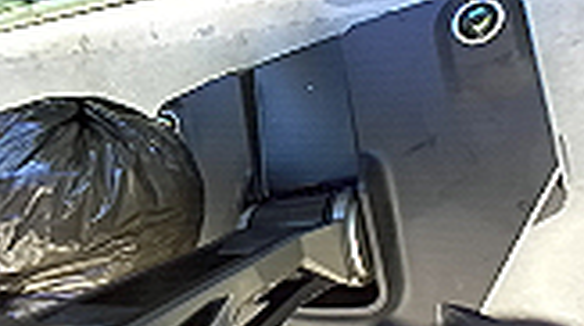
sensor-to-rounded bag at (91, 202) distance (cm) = 31.1
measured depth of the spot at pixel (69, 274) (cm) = 31.6
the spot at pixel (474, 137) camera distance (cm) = 41.8
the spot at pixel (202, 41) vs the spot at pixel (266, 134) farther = spot at pixel (202, 41)
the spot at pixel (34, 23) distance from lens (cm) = 118.7
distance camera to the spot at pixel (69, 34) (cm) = 110.7
